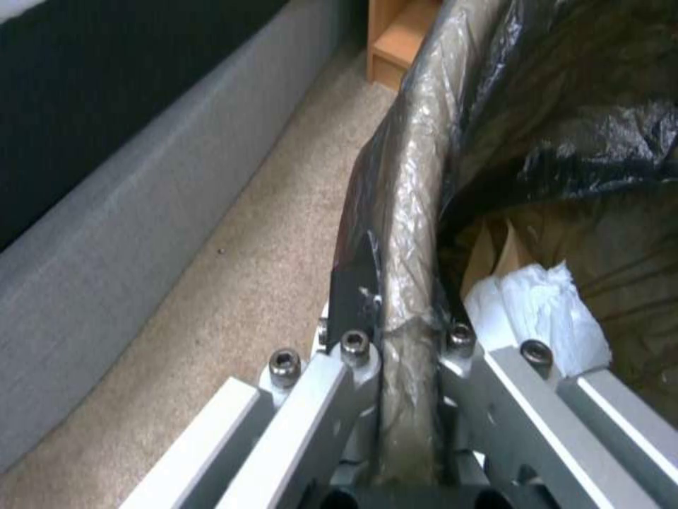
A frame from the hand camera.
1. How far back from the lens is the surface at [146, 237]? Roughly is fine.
The depth is 0.45 m.
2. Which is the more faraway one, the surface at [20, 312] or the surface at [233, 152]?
My answer is the surface at [233, 152].
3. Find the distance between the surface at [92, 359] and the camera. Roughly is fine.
Roughly 0.44 m.
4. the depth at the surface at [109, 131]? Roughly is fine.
Roughly 0.38 m from the viewpoint.
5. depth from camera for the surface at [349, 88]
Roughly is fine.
It's 0.73 m away.
